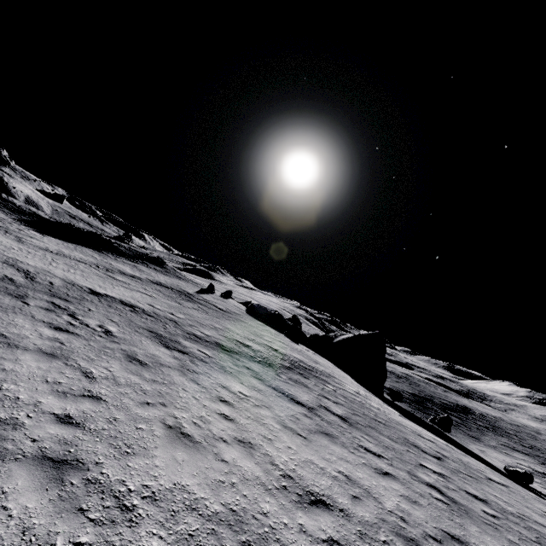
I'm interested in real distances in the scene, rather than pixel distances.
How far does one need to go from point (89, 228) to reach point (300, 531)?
214ft

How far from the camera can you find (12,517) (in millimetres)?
3477

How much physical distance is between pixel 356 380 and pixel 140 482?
26.4m

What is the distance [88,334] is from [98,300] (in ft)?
18.5

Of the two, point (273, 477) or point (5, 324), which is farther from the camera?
point (5, 324)

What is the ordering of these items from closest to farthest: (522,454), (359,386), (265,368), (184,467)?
(184,467) → (265,368) → (359,386) → (522,454)

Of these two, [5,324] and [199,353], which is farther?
[199,353]

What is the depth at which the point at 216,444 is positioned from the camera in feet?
22.0

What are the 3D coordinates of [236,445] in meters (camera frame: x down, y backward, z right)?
(4.44, -7.02, -0.93)

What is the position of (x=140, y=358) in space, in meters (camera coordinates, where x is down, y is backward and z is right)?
(3.06, -9.75, -4.74)

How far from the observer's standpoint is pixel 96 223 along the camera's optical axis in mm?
69500

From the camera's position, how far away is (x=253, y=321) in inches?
1259

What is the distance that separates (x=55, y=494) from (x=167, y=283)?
101 feet

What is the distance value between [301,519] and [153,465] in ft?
10.3

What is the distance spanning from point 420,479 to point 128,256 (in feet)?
141

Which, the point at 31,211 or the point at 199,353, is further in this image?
the point at 31,211

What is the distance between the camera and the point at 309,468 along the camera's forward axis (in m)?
7.36

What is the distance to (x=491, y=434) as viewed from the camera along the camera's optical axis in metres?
50.3

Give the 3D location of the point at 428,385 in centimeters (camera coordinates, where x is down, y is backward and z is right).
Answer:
(2995, -7288, 4156)

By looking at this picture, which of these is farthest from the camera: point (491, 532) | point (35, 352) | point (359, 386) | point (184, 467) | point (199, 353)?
point (359, 386)

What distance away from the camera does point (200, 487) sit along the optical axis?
5.21m

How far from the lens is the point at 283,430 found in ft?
29.3

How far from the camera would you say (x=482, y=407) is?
235 feet
